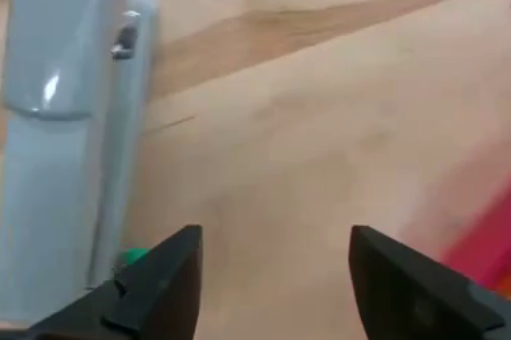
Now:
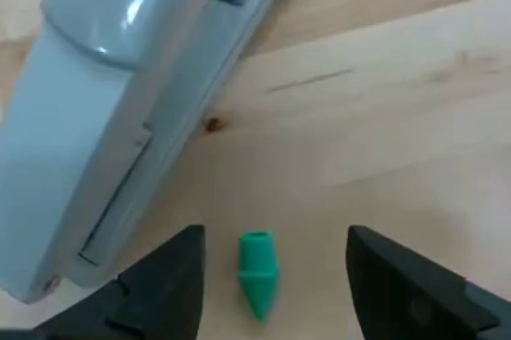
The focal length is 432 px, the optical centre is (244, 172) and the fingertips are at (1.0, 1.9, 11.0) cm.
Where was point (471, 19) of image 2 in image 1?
[278, 71]
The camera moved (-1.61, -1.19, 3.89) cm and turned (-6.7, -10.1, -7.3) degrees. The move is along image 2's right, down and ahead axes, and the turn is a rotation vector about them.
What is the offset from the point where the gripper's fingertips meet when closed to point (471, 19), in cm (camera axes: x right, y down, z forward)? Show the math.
In image 1: (278, 71)
Lens distortion: small
Corrected for the turn = (278, 71) rotated by (6.7, 10.1, 7.3) degrees = (376, 22)
Parallax in x = 376 - 471 = -95 px
Pixels from centre = 376 - 244 = 132 px
Depth = (focal length × move right - pixels from centre × move ahead) / parallax = (432 × (-1.61) - 132 × 3.89) / (-95) = (-695.52 - 513.48) / (-95) = -1209 / (-95) = 12.7 cm
Right of the camera ≈ 6.8 cm
Down from the camera ≈ -4.6 cm
From the fingertips = (right, down, depth) - fingertips = (6.8, -4.6, 12.7) - (1.0, 1.9, 11.0) = (5.8, -6.5, 1.7) cm
Is that point where the fingertips would close? no
